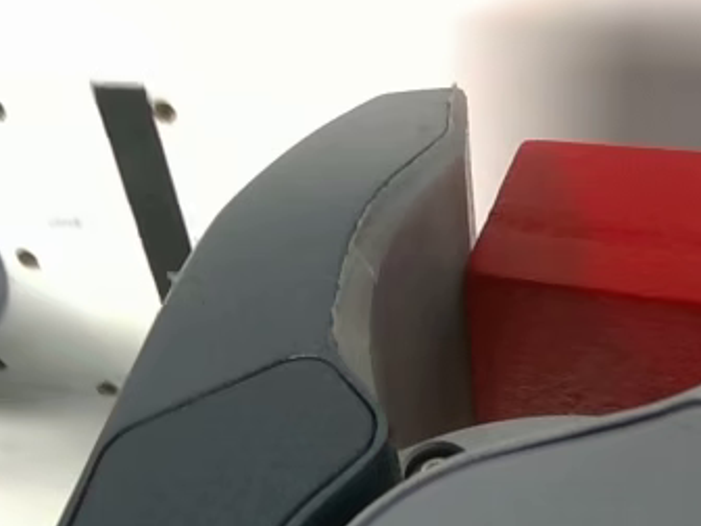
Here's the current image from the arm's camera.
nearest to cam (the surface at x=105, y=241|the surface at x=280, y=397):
the surface at x=280, y=397
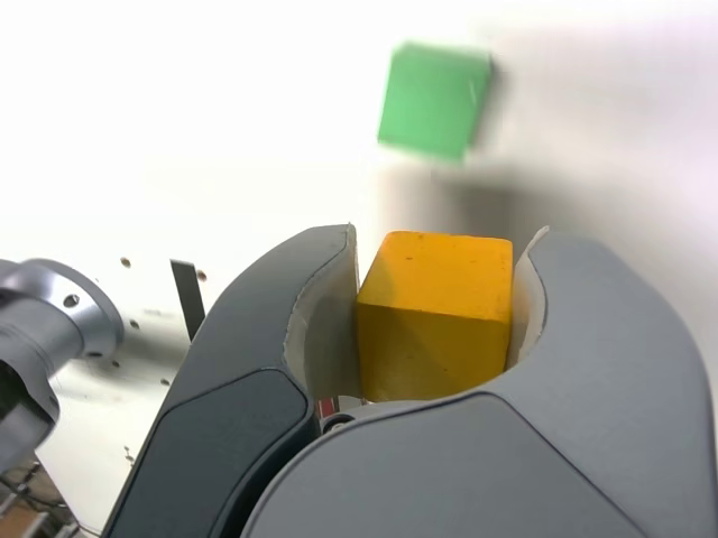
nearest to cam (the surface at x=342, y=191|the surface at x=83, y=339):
the surface at x=342, y=191
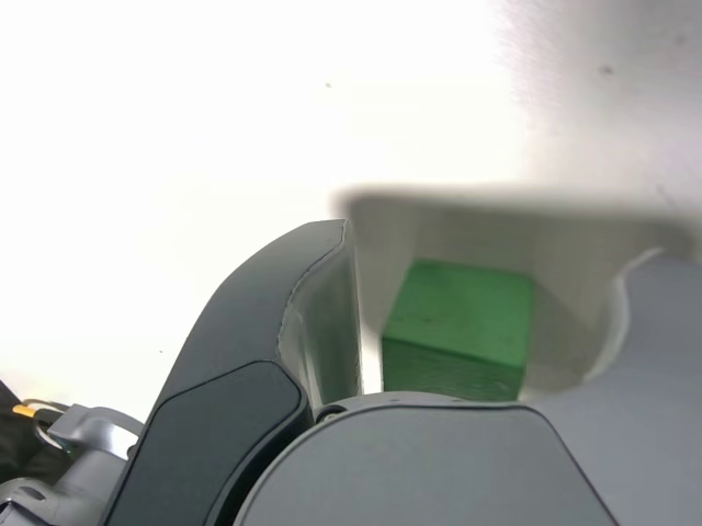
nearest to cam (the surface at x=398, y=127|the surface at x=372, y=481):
the surface at x=372, y=481
